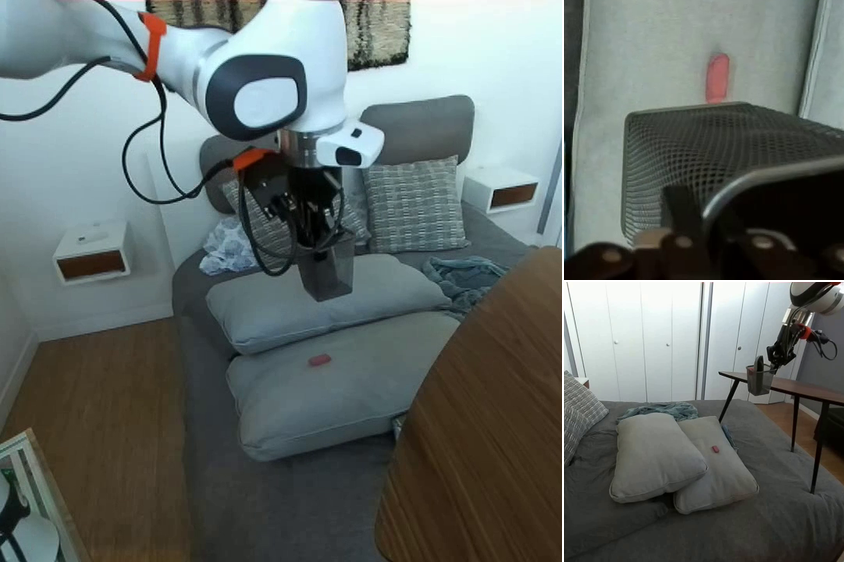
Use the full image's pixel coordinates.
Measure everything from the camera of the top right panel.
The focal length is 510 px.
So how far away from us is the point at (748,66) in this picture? About 61.9 centimetres.
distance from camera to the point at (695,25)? Looks like 57.0 centimetres.
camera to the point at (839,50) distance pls About 58.8 centimetres from the camera.
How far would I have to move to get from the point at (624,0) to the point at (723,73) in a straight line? 13.7 centimetres or so.
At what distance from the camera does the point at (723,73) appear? The point at (723,73) sits about 59.2 centimetres away.
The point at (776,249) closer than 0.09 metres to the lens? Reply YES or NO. NO
